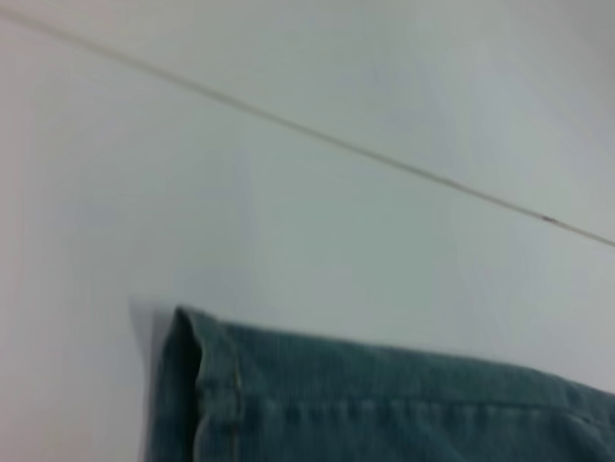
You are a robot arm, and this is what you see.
d(the spot at pixel (246, 180), the hems @ (201, 434)):
0.135 m.
the hems @ (201, 434) z distance from camera:
0.256 m.
the spot at pixel (366, 189)/the spot at pixel (268, 423) farther from lens:
The spot at pixel (366, 189).
3D distance between the spot at pixel (489, 278) and the spot at pixel (268, 423):
0.219 m.
distant one of the spot at pixel (177, 309), the spot at pixel (489, 278):
The spot at pixel (489, 278).
viewer distance to the spot at pixel (246, 180):
0.354 m.
the spot at pixel (215, 195) distance from viewpoint:
0.335 m.
the spot at pixel (215, 195) distance from the spot at pixel (71, 277):
0.090 m.
